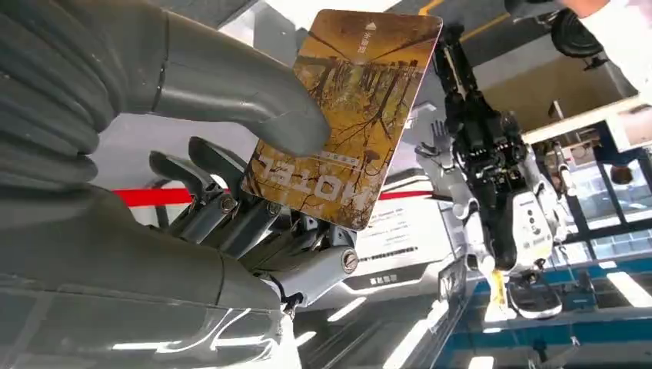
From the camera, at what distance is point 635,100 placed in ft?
6.131

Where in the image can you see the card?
(346,115)

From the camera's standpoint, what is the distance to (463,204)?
65.95 inches

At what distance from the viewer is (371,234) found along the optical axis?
8.056 m

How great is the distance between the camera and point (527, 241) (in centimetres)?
166.0

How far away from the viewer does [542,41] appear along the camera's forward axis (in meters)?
2.516

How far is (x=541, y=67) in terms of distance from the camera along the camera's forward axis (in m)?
2.513

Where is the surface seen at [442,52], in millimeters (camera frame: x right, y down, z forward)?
(718, -832, 2052)

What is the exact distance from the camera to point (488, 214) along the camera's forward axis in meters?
1.743

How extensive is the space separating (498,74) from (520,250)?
164.9 centimetres

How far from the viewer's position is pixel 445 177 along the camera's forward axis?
5.740ft

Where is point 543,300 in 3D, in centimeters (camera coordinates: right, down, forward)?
(113.2, 59.5, 171.7)
